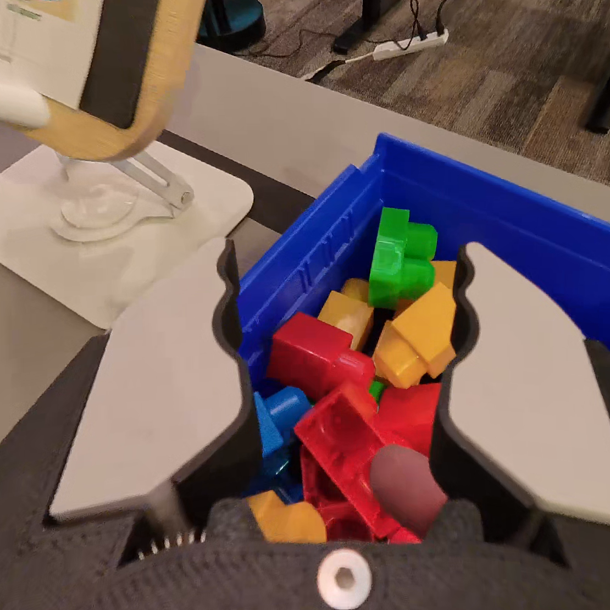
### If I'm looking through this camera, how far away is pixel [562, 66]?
1616 millimeters

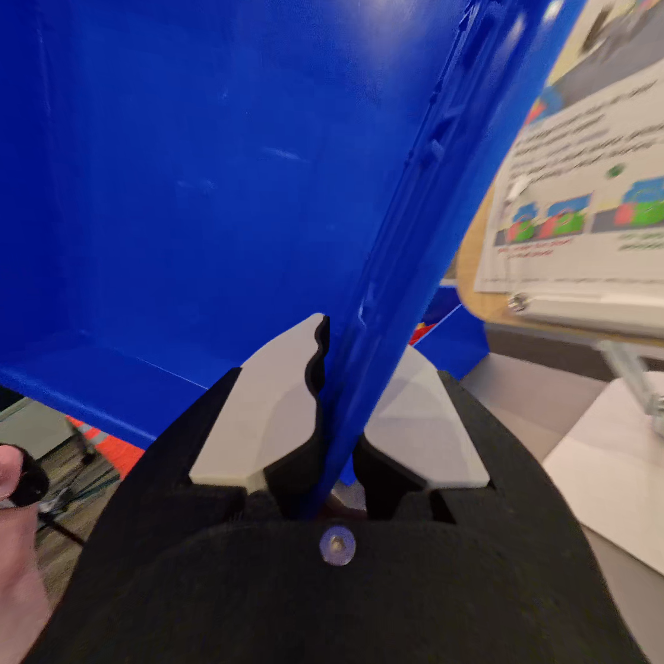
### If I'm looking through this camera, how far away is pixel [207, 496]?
61 millimeters

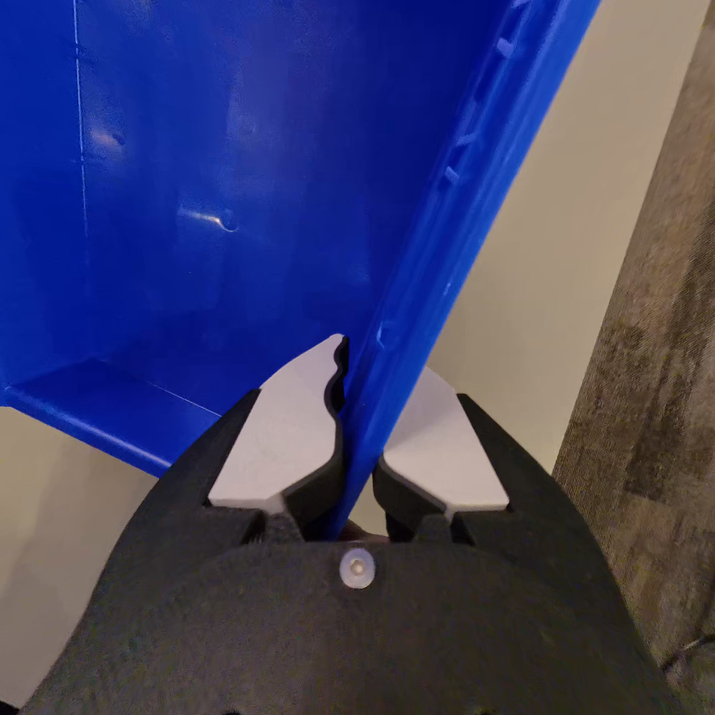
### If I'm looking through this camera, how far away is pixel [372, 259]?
155 millimeters

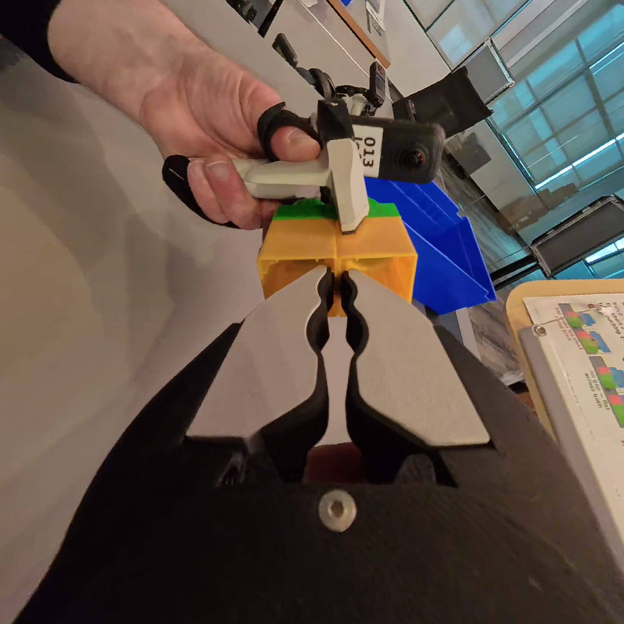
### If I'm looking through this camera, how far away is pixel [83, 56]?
200 millimeters

